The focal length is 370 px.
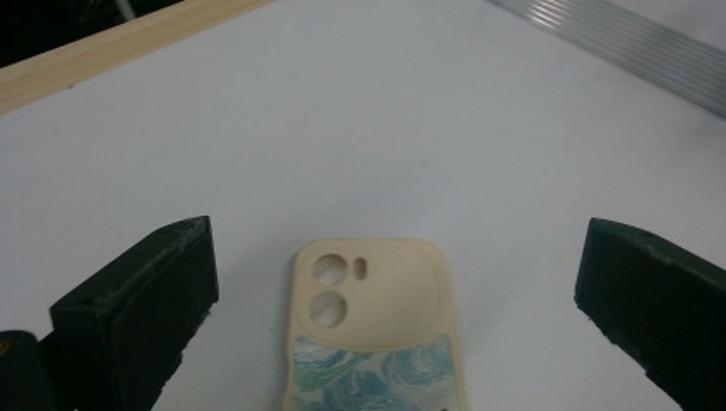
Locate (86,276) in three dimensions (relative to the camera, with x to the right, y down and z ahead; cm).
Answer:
(-15.5, 4.0, 20.6)

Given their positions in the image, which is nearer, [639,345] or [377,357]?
[639,345]

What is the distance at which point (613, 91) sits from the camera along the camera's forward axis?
11.88 inches

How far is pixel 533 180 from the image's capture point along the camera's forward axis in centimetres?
24.9

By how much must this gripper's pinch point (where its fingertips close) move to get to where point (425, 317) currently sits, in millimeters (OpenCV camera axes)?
(23, 51, 81)

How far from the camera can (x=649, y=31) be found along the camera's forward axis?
34.8cm

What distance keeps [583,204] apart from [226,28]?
0.325 meters

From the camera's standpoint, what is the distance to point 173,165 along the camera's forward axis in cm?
24.9

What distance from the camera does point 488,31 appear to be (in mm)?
343

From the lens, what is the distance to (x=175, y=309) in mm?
71

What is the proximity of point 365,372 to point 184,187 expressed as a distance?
0.162 m

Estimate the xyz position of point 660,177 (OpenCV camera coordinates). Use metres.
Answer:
(0.205, -0.020, 0.254)

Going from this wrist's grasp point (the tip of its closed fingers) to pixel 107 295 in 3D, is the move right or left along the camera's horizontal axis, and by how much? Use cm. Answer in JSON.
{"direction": "left", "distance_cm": 4.9}

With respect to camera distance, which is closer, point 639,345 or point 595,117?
point 639,345

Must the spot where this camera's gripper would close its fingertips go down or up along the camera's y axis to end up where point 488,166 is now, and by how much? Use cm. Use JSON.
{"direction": "up", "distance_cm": 3.4}

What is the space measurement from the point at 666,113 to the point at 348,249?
0.904ft

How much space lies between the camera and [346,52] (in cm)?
32.0

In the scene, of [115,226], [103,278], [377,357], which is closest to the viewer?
[103,278]

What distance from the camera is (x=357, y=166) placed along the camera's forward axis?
0.251 meters

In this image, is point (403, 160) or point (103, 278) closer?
point (103, 278)

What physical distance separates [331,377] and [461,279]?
0.088 m

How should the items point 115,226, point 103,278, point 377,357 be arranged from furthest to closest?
point 115,226, point 377,357, point 103,278

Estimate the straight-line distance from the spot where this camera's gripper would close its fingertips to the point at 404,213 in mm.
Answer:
121

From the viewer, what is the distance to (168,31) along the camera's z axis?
32.9 cm

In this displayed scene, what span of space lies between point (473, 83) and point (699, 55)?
0.699ft

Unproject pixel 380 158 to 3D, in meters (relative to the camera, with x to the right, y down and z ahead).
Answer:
(0.012, -0.033, 0.256)
